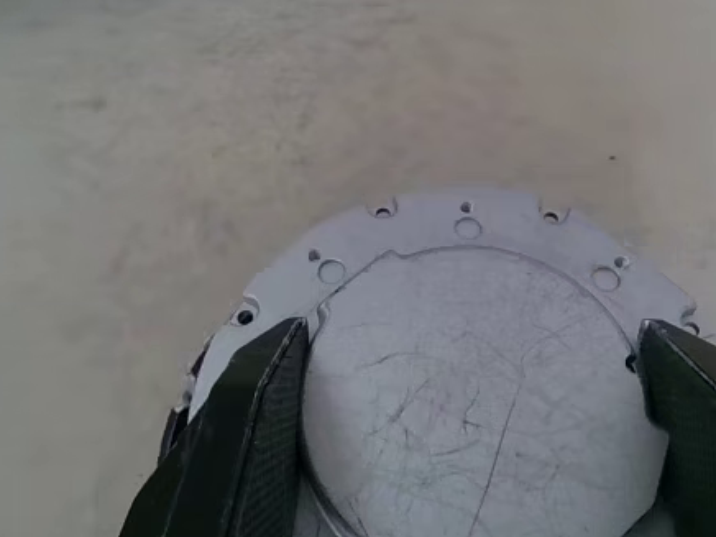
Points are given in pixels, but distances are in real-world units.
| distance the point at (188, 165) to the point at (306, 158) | 3.5 centimetres |
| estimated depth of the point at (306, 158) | 19.1 centimetres |
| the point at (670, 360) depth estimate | 8.9 centimetres |
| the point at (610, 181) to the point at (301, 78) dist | 10.2 centimetres |
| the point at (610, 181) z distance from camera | 17.6 centimetres |
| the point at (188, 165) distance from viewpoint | 19.3 centimetres |
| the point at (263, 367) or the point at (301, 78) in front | The point at (263, 367) |
